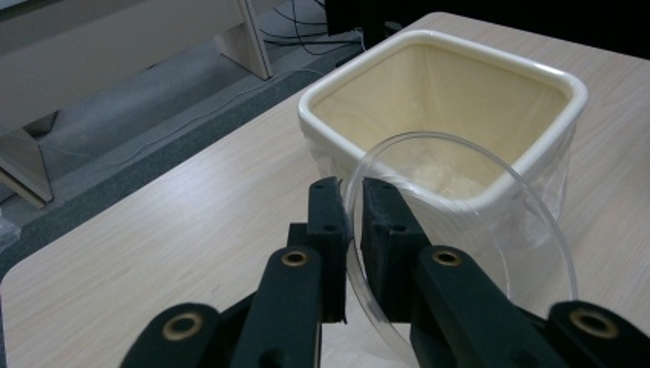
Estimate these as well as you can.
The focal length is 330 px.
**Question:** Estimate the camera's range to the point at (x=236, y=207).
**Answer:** 0.394 m

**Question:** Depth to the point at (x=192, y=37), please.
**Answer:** 1.498 m

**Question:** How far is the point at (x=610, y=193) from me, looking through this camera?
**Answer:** 0.332 m

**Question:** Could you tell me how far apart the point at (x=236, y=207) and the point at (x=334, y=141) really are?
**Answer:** 0.215 m

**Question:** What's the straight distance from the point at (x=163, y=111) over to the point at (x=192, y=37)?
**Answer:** 0.492 m

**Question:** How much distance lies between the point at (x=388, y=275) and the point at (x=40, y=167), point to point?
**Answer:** 2.007 m

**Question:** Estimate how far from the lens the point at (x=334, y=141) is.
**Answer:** 0.219 m

